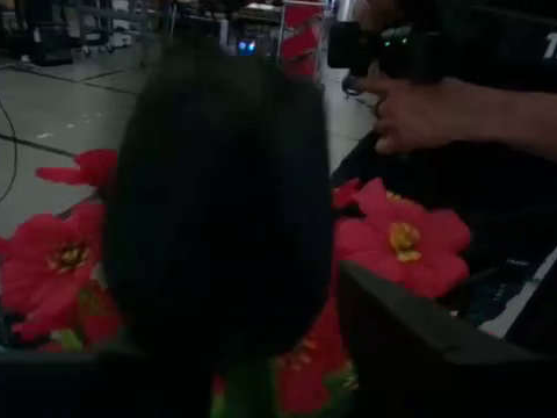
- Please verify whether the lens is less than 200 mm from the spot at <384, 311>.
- Yes.
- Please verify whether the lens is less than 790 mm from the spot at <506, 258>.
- Yes.
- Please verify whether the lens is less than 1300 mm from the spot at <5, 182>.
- No.
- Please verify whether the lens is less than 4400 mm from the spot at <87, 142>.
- Yes.
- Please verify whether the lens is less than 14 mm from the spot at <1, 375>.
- No.
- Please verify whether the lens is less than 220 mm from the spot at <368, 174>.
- No.
